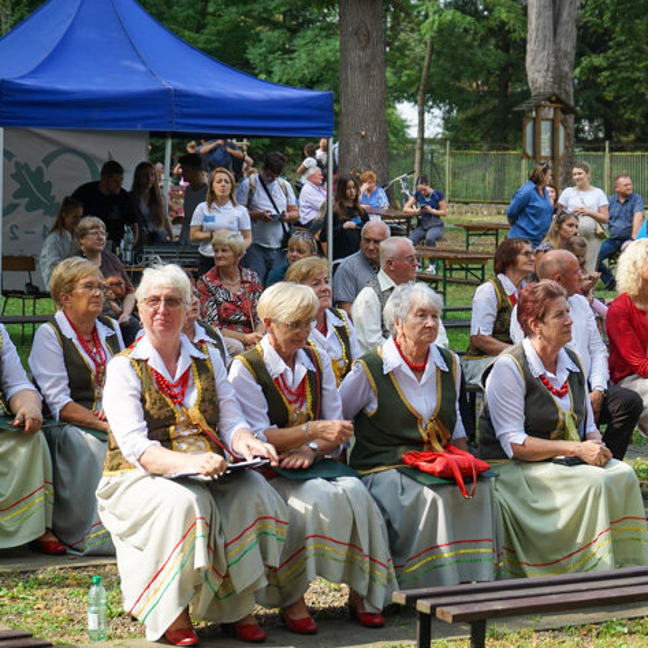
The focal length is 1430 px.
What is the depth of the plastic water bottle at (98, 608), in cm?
515.2
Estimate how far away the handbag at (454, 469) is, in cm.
572.3
